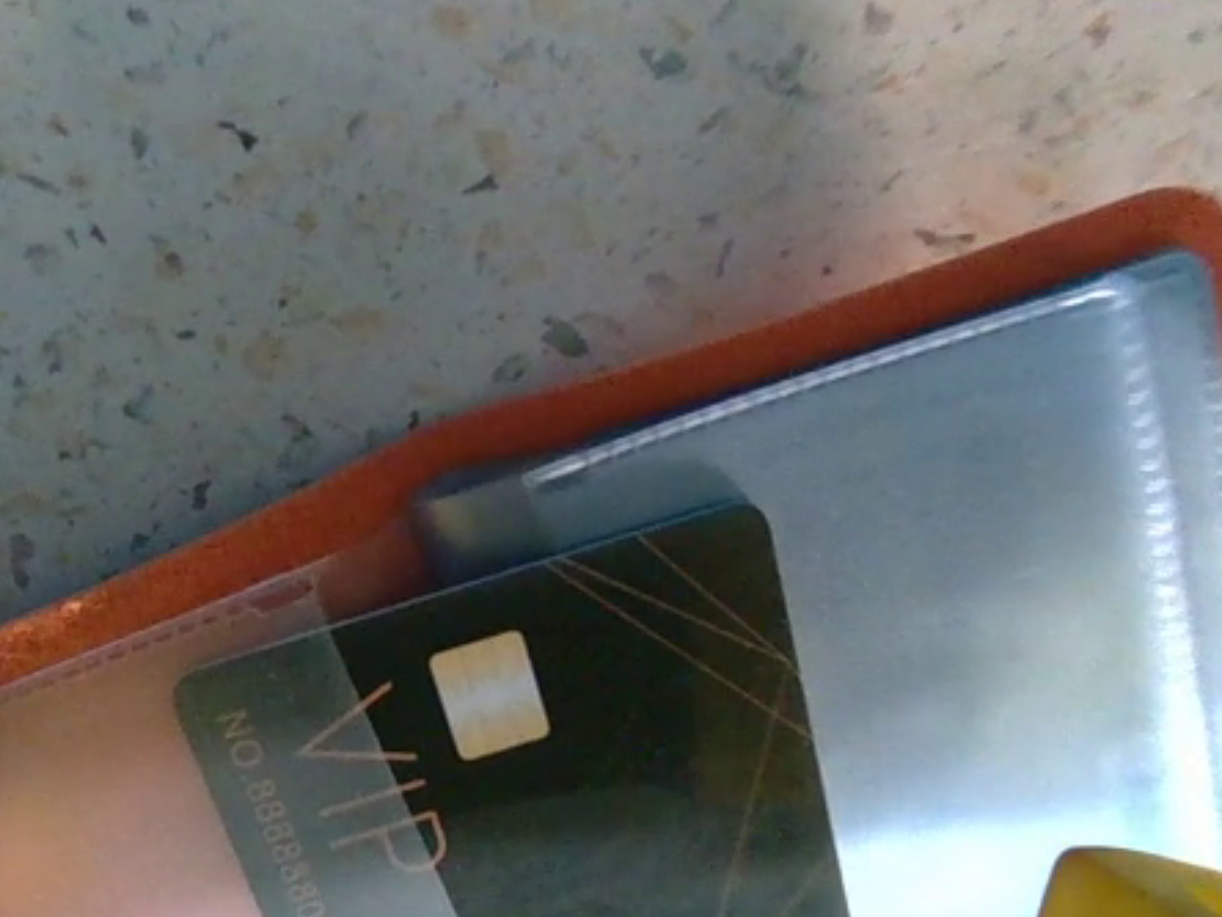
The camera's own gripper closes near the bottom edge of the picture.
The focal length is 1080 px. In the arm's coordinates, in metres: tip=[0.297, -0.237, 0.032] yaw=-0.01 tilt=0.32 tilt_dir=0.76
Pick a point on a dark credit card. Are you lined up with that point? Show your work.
Dark credit card: at (573, 871)
Where the gripper would land: (486, 855)
Error right in the image ~ 0.008 m
Error up in the image ~ -0.002 m
Image right, in the arm's axes = (cos(yaw), sin(yaw)) = (cos(-0.01), sin(-0.01)) = (1.000, -0.010)
Image up, in the arm's axes = (-sin(yaw), cos(yaw)) = (0.010, 1.000)
Move = error right * image right + error up * image up = 0.008 * (1.000, -0.010) + (-0.002) * (0.010, 1.000) = (0.008, -0.002) m
Target = tip + move = (0.297, -0.237) + (0.008, -0.002) = (0.305, -0.239) m
Length of the move = sqrt(0.008**2 + (-0.002)**2) = 0.008 m
Lined up (within 0.02 m)? 0.008 < 0.02, so yes
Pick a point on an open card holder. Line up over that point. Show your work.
Open card holder: at (986, 596)
Where the gripper would land: (486, 855)
Error right in the image ~ 0.047 m
Error up in the image ~ 0.023 m
Image right, in the arm's axes = (cos(yaw), sin(yaw)) = (cos(-0.01), sin(-0.01)) = (1.000, -0.010)
Image up, in the arm's axes = (-sin(yaw), cos(yaw)) = (0.010, 1.000)
Move = error right * image right + error up * image up = 0.047 * (1.000, -0.010) + 0.023 * (0.010, 1.000) = (0.047, 0.023) m
Target = tip + move = (0.297, -0.237) + (0.047, 0.023) = (0.344, -0.214) m
Length of the move = sqrt(0.047**2 + 0.023**2) = 0.052 m
Lined up before moving (within 0.02 m)? 0.052 >= 0.02, so no
